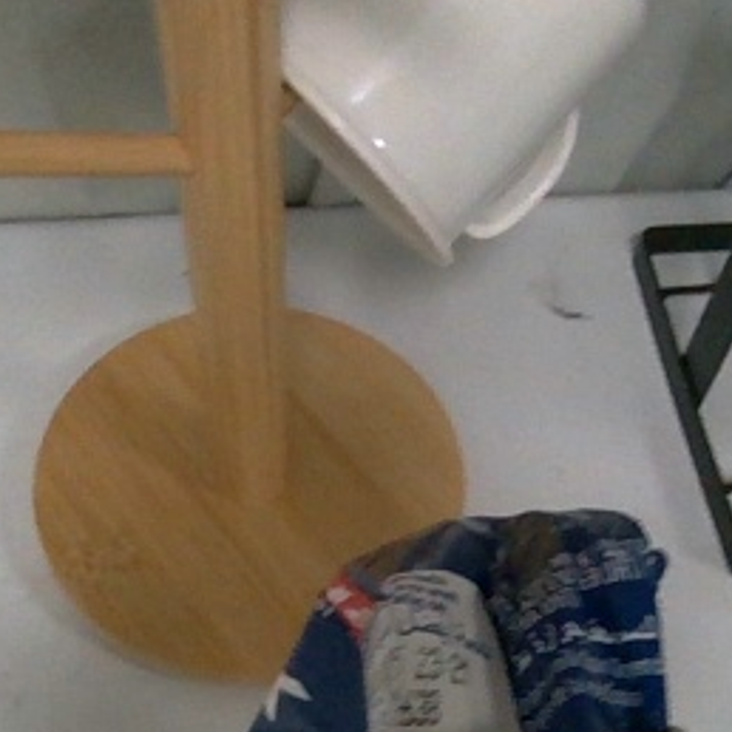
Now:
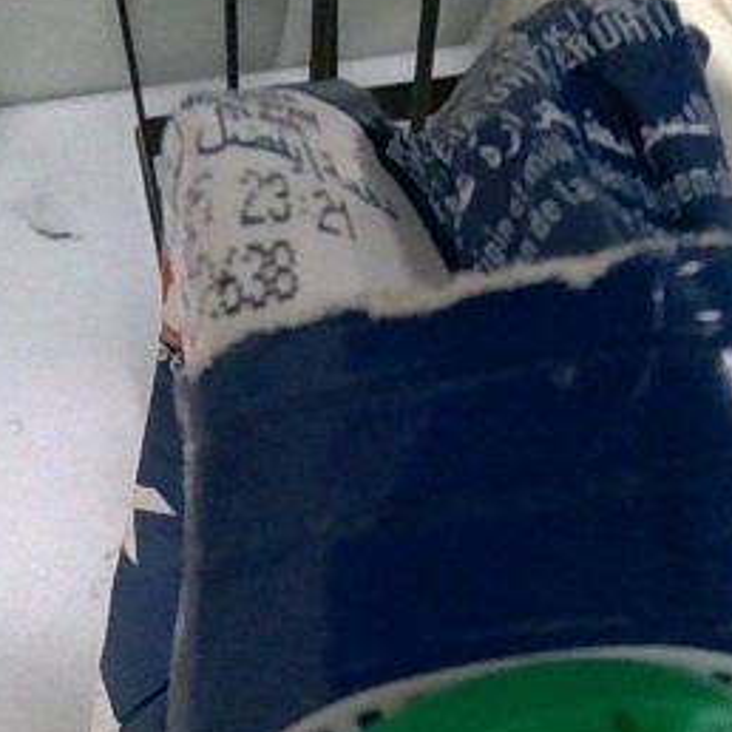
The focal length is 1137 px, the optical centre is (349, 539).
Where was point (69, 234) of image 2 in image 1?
[580, 314]
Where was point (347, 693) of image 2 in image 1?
moved
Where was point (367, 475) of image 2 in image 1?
moved
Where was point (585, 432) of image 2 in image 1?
moved
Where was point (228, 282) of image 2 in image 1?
moved
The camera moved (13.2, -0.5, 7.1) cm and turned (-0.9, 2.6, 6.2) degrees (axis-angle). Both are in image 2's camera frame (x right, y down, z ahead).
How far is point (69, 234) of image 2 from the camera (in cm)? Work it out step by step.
In image 1: (580, 314)
Lens distortion: small
With the camera's turn undone = (580, 314) rotated by (0.9, -2.6, -6.2) degrees = (501, 276)
Disparity in x = 501 - 69 = 432 px
Pixels from centre = 501 - 349 = 152 px
Depth = (focal length × move right - pixels from centre × move ahead) / disparity = (1137 × 13.2 - 152 × 7.1) / 432 = (15008.4 - 1079.2) / 432 = 13929.2 / 432 = 32.2 cm
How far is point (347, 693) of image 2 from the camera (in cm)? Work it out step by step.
In image 1: it moved, so can't triangulate
Depth by eye ≈ 6.2 cm
